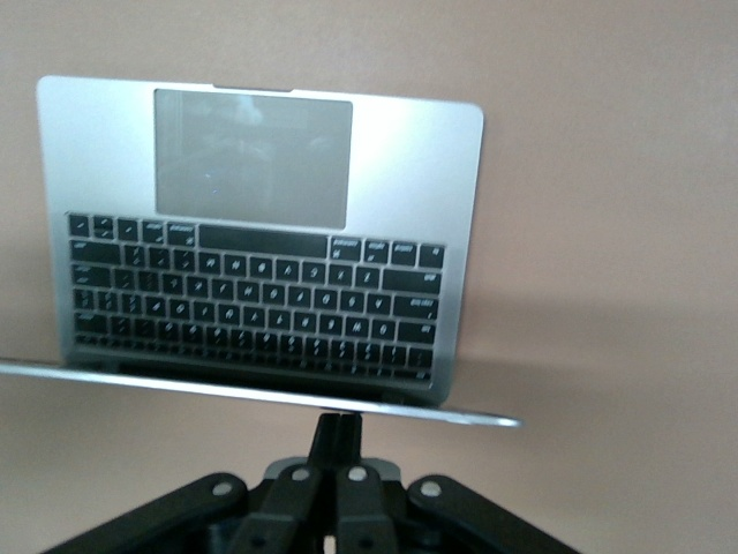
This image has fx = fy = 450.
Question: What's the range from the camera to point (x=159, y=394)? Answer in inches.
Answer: 14.0

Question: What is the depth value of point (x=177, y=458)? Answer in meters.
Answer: 0.365

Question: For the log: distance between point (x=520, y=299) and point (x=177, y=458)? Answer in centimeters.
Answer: 30.2

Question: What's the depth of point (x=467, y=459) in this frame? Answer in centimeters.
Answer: 34.5

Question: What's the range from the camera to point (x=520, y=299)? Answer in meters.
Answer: 0.316

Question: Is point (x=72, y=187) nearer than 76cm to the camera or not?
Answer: yes

